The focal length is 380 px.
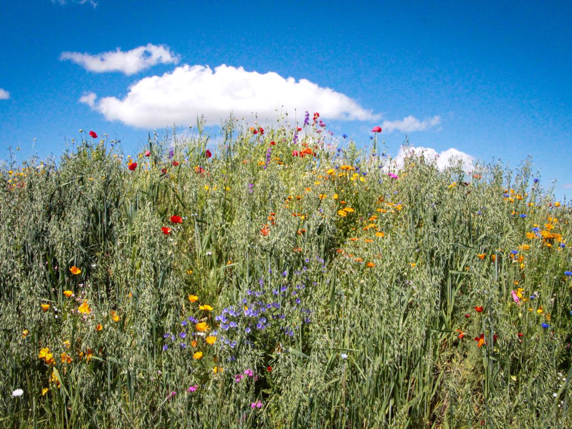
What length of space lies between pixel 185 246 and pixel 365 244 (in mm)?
1507

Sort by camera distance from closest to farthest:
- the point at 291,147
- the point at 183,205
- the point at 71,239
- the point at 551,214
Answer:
1. the point at 71,239
2. the point at 183,205
3. the point at 551,214
4. the point at 291,147

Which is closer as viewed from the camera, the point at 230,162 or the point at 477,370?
the point at 477,370

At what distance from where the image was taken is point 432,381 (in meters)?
2.10

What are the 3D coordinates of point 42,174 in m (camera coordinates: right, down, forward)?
(-2.21, -0.36, 3.46)

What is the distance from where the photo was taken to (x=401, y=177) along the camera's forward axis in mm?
4719

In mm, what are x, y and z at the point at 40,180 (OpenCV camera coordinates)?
(-2084, -292, 3240)

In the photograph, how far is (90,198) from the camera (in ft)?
10.2

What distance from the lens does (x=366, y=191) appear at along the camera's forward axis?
4.45m

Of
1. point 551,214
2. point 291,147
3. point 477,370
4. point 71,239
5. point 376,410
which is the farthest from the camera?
point 291,147

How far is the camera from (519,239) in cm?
354

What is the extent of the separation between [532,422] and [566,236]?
2607 millimetres

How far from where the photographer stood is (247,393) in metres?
1.74

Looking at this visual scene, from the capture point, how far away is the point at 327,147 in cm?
671

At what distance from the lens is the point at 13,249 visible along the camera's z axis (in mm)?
2570

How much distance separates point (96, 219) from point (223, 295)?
1.49m

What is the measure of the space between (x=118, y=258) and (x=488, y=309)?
7.00 ft

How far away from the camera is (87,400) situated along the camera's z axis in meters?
1.92

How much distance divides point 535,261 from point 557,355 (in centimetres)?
102

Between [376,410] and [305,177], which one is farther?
[305,177]

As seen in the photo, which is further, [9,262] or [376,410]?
[9,262]

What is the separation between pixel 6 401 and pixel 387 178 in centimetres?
442

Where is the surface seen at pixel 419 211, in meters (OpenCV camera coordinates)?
(1.11, -0.03, 3.19)
